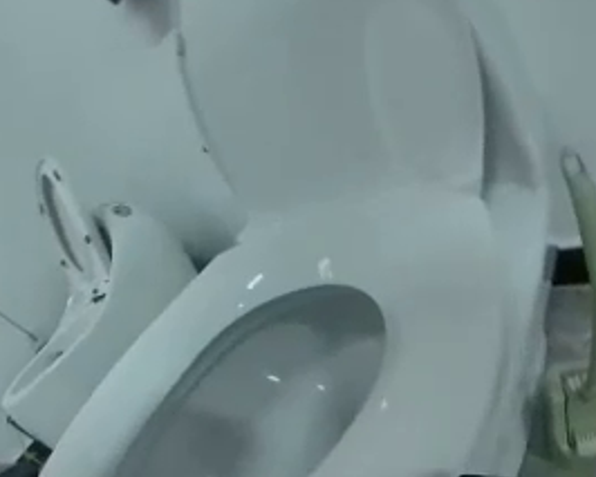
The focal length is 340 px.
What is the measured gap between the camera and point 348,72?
1.104ft

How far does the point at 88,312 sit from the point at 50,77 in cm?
86.5

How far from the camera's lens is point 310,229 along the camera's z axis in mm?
364

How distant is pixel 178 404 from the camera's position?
286 mm

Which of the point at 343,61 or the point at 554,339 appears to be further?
the point at 554,339

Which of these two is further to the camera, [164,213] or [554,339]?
[164,213]

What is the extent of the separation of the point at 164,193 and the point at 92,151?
366mm

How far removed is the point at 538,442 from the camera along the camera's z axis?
15.77 inches

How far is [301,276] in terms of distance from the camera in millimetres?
345

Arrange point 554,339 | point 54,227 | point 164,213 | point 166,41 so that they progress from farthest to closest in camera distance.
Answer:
point 164,213 > point 54,227 > point 166,41 > point 554,339

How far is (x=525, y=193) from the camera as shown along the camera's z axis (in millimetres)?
285

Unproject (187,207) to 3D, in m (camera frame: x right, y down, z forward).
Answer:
(-0.362, -0.112, 1.096)

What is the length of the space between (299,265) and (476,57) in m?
0.25

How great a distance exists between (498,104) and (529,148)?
0.05 metres

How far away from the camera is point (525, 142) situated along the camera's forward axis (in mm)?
283

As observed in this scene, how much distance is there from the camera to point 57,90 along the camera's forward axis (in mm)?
1032

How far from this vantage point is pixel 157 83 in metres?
0.85

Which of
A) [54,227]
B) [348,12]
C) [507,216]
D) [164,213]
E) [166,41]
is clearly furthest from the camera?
[164,213]

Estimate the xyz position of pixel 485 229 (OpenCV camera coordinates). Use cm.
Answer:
(12.1, -0.9, 21.6)

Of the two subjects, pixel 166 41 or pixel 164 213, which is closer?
pixel 166 41

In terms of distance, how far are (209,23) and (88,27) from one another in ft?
2.37

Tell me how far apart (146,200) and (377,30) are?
42.18 inches

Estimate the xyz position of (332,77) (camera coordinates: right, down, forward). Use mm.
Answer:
(38, -166, 349)
